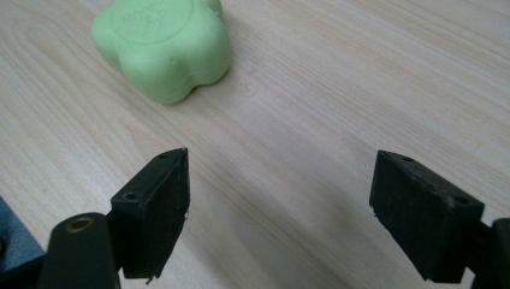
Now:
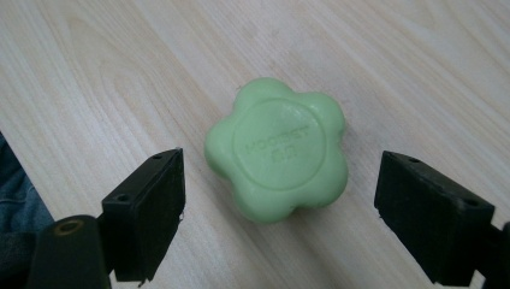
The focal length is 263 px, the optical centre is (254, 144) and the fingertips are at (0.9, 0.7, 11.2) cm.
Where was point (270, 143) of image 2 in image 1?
[144, 11]
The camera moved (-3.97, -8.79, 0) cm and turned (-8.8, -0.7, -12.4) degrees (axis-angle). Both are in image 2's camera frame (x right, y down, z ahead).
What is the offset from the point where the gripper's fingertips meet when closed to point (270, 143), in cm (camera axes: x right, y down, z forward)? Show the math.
Match in image 1: (144, 11)
Lens distortion: small
Without the rotation = (144, 11) rotated by (8.8, 0.7, 12.4) degrees = (175, -67)
Disparity in y = -67 − 143 = -210 px
Pixels from centre = -67 − 144 = -211 px
Depth = (focal length × move down − pixels from centre × move ahead) / disparity = (263 × (-8.79) − (-211) × 0) / (-210) = (-2311.77 − 0) / (-210) = -2311.77 / (-210) = 11.0 cm
Right of the camera = (x − centre x) × depth / focal length = (270 − 254) × 11.0 / 263 = 0.7 cm
Down from the camera = (y − centre y) × depth / focal length = (143 − 144) × 11.0 / 263 = 0.0 cm
Offset = (right, down, depth) − fingertips = (0.7, 0.0, 11.0) − (0.9, 0.7, 11.2) = (-0.2, -0.7, -0.2) cm
Is that point where the fingertips would close? yes
